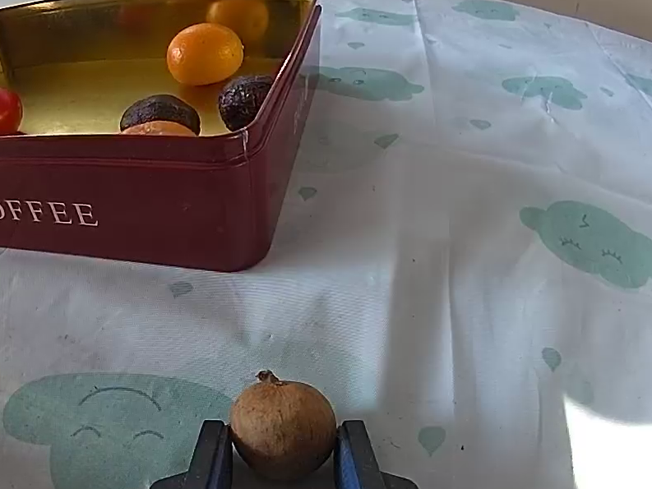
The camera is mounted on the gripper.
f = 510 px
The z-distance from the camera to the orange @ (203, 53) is 23.9cm.
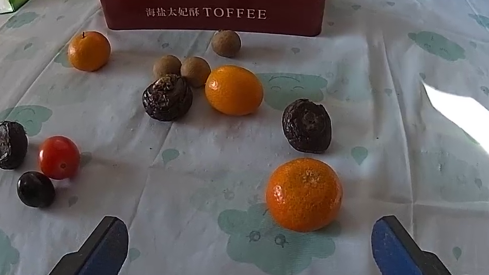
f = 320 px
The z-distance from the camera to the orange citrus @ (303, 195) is 15.6cm.
